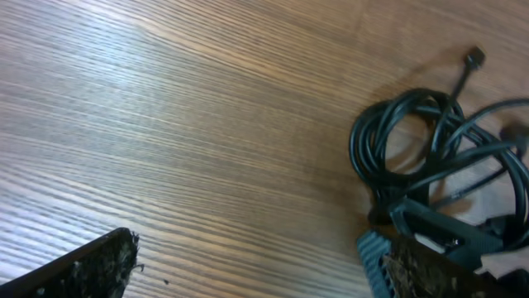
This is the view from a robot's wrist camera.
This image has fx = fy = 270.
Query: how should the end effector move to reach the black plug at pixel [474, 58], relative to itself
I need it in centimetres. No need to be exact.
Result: Right 19 centimeters, up 4 centimeters, forward 18 centimeters
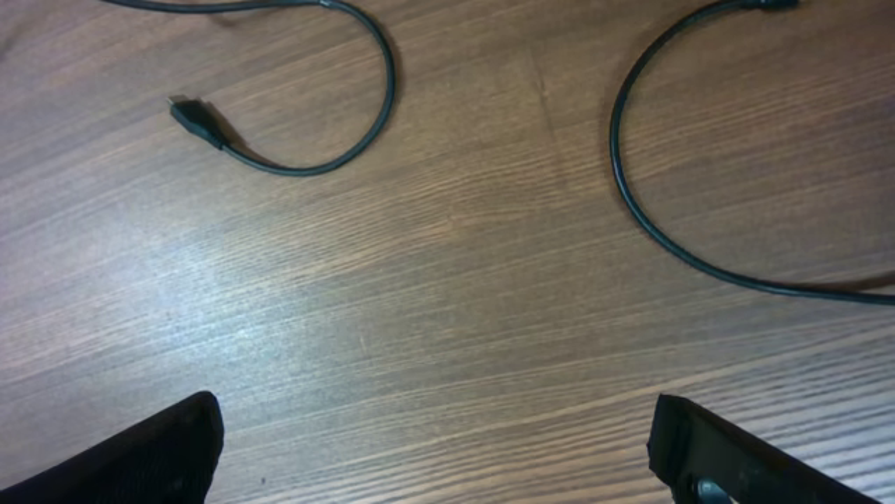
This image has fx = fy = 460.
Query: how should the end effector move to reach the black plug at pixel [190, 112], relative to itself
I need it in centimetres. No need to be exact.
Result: Left 17 centimeters, up 3 centimeters, forward 25 centimeters
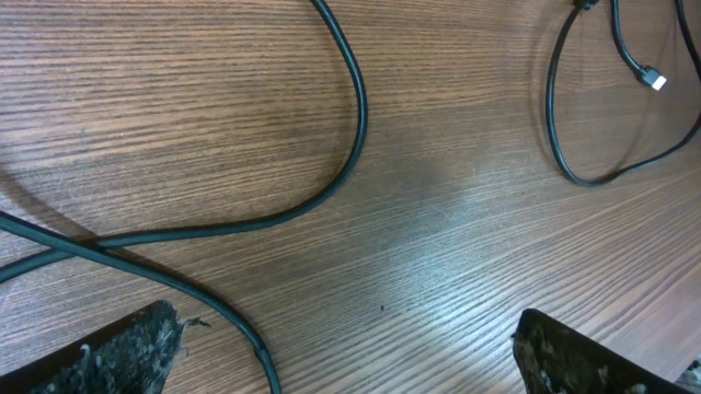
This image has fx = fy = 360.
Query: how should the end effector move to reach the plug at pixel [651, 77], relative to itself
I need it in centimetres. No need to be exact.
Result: Right 31 centimeters, up 2 centimeters, forward 32 centimeters
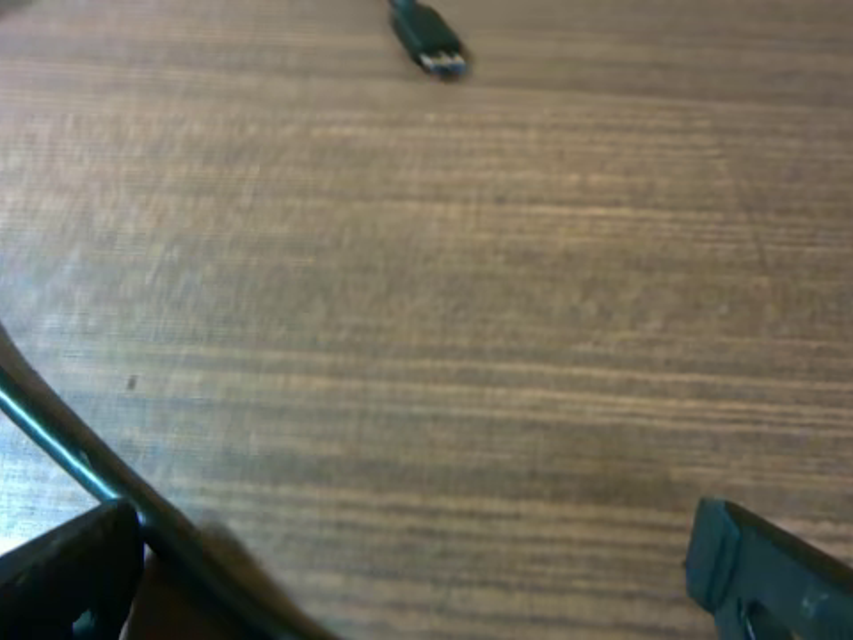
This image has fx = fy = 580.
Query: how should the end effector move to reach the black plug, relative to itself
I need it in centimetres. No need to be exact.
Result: Right 0 centimeters, up 8 centimeters, forward 12 centimeters
